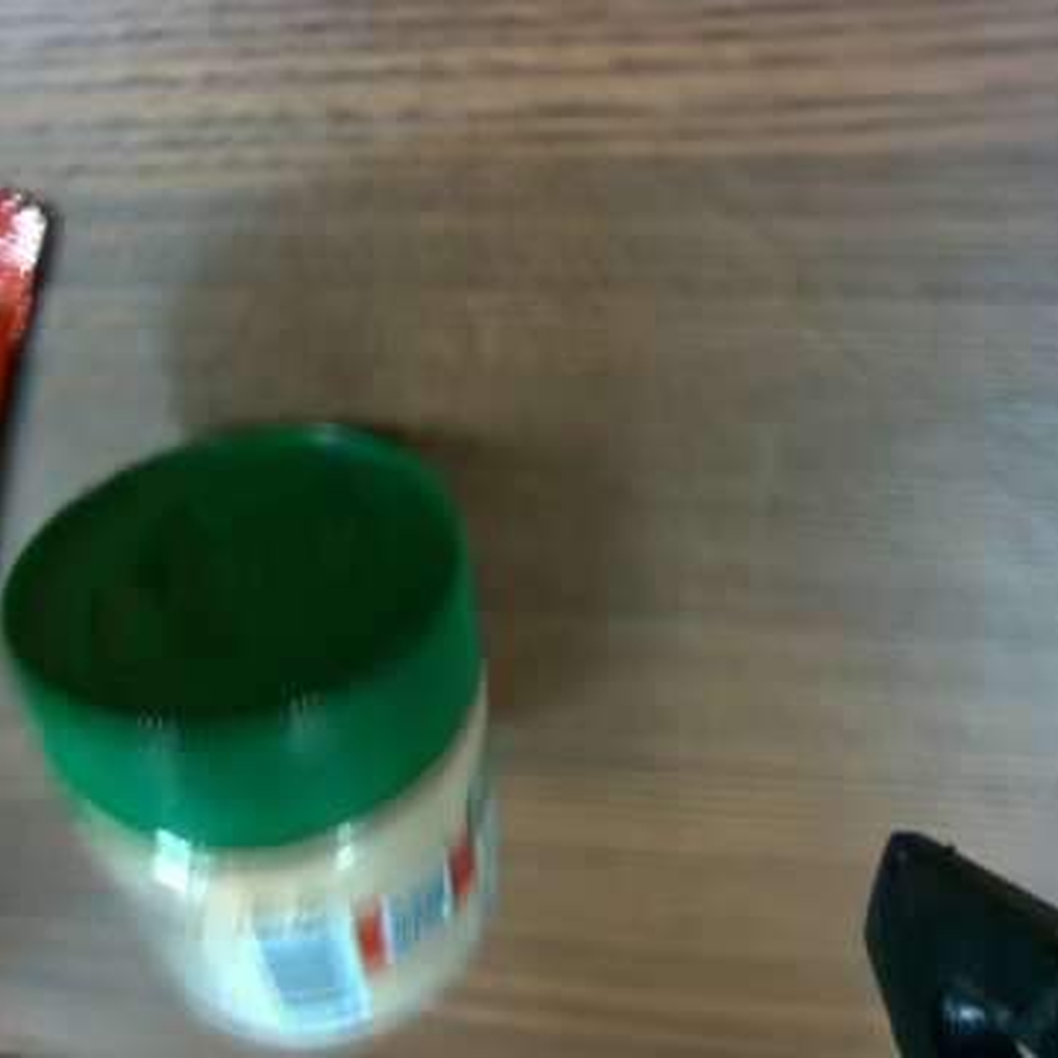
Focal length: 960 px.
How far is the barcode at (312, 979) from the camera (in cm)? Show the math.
True span ≈ 1.3 cm
Edges: (271, 986), (361, 972)
Span in pixels = sqrt((361 - 271)^2 + (986 - 972)^2) = 91 px
Depth = focal length * true span / span in pixels = 960 * 1.3 / 91 = 13.7 cm
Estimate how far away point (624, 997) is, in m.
0.265
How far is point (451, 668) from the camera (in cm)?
12.4
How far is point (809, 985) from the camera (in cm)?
24.6
